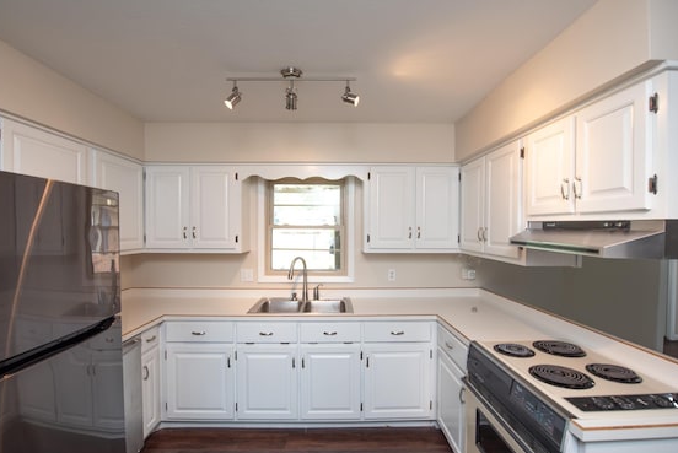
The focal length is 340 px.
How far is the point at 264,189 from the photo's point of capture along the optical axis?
321 cm

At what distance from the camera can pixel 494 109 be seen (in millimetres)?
2241

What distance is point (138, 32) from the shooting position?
158 centimetres

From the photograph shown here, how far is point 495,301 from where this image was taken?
2.83 m

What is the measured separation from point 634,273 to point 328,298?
2.12 metres

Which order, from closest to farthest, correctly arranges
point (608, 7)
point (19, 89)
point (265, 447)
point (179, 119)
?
point (608, 7), point (19, 89), point (265, 447), point (179, 119)

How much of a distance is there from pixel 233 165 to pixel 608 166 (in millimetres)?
2531

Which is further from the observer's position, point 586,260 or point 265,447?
point 265,447

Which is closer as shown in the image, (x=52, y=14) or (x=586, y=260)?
(x=52, y=14)

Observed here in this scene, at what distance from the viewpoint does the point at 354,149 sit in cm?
291

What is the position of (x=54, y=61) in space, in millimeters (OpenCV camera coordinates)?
(-1552, -897, 1846)

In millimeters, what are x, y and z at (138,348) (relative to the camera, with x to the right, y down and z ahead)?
(-1304, 792, 2162)

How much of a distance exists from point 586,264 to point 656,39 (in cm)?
111

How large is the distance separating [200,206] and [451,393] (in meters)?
2.41

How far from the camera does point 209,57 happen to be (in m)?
1.81

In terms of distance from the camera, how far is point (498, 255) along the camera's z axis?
88.5 inches

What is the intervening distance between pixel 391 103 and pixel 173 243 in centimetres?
210

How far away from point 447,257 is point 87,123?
2994 millimetres

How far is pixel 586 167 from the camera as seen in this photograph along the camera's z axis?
1487mm

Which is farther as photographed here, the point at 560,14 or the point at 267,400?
the point at 267,400

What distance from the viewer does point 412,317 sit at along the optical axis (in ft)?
8.28

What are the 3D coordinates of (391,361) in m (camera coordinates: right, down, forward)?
(0.40, 1.02, 2.52)

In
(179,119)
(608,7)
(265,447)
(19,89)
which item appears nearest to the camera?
(608,7)
